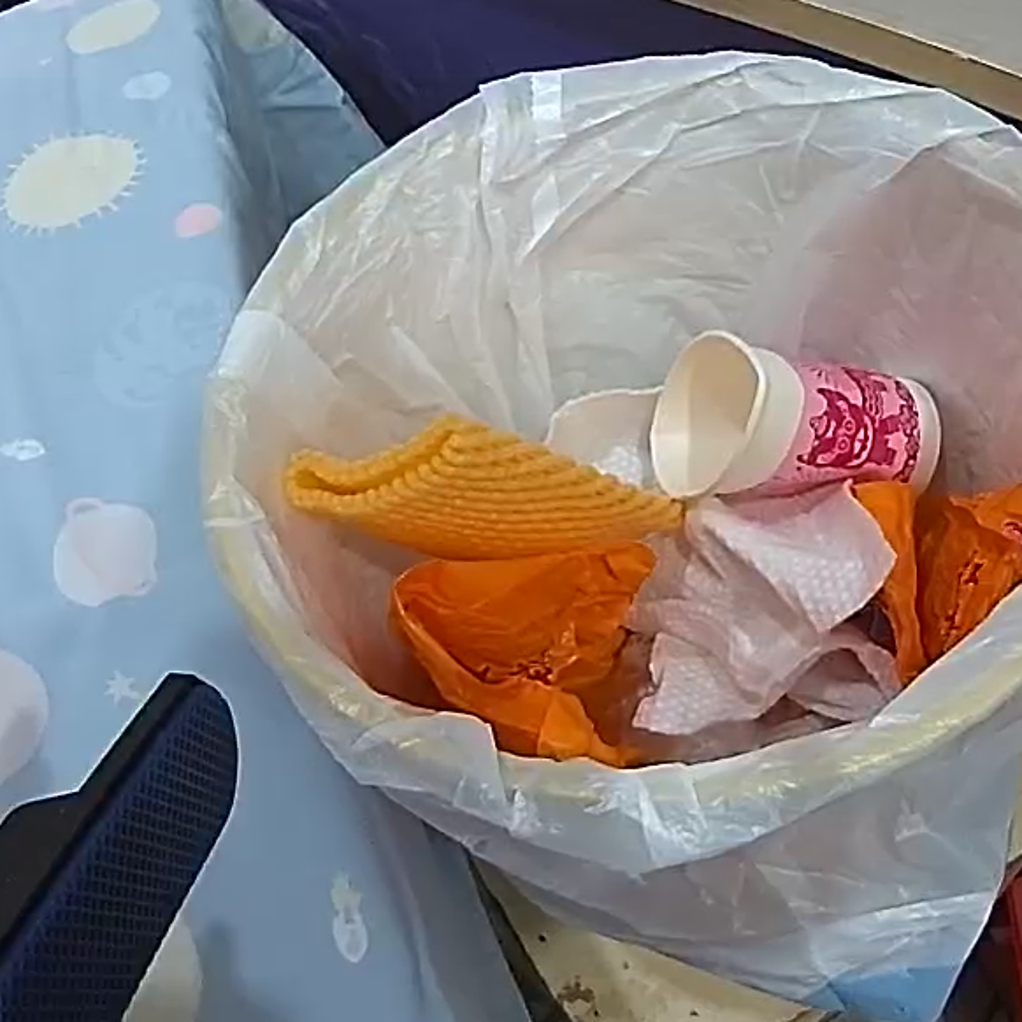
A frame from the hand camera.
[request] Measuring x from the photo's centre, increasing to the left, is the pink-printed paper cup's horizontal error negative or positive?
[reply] negative
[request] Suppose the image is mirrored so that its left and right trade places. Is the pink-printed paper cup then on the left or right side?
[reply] left
